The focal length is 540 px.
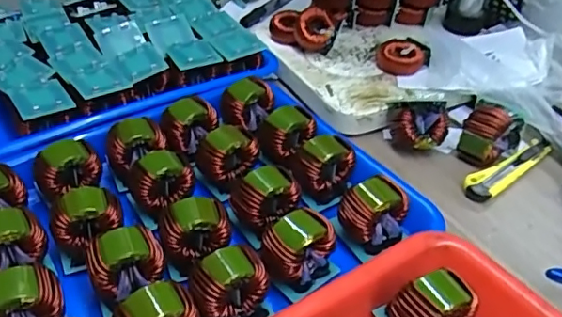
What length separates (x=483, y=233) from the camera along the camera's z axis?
0.45 meters

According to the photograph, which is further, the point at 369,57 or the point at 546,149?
the point at 369,57

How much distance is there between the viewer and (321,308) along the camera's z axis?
1.080 feet

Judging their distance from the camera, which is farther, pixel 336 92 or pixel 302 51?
pixel 302 51

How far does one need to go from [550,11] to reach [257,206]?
0.45 meters

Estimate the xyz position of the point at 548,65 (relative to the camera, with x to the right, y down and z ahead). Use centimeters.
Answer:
(26.3, -9.2, 56.2)

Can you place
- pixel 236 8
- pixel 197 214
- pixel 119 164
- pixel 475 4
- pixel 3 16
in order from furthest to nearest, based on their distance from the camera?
pixel 236 8, pixel 475 4, pixel 3 16, pixel 119 164, pixel 197 214

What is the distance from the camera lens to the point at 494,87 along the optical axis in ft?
1.68

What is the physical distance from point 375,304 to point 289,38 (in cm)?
33.5

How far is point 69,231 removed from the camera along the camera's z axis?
1.170 feet

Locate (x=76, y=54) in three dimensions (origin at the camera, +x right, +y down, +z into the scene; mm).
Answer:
(-203, -104, 522)

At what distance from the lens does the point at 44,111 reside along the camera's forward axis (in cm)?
44.3

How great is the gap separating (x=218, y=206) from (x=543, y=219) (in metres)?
0.27

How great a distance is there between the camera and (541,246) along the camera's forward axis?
1.437 ft

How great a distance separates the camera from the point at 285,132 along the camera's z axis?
0.45 metres

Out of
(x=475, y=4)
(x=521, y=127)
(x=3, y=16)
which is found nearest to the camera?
(x=521, y=127)

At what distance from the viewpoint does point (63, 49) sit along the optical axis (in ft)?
1.74

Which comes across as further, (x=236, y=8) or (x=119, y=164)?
(x=236, y=8)

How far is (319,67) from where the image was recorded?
1.885ft

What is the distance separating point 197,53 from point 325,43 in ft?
0.45

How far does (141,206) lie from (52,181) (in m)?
0.07

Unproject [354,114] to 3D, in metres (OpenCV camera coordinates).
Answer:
(0.068, -0.041, 0.512)

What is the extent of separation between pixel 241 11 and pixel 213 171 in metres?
0.37
